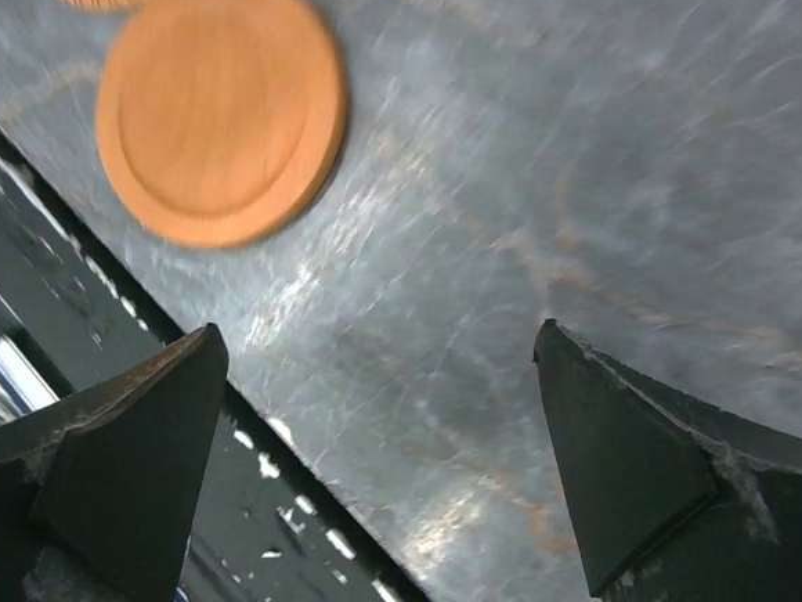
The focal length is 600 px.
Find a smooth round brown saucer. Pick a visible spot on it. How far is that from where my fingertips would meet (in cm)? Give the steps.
Where the fingertips would meet: at (380, 339), depth ≈ 15.0 cm
Smooth round brown saucer: at (220, 96), depth ≈ 19.2 cm
Ahead = object depth - fingertip depth = 19.2 - 15.0 = 4.2 cm
Right of the fingertips ≈ -5.2 cm
Down from the fingertips ≈ -7.3 cm
Distance = √(ahead² + right² + down²) = √(4.2² + (-5.2)² + (-7.3)²) = 9.9 cm
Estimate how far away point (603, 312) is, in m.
0.166
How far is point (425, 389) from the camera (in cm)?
18.1
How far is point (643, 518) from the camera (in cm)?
9.1
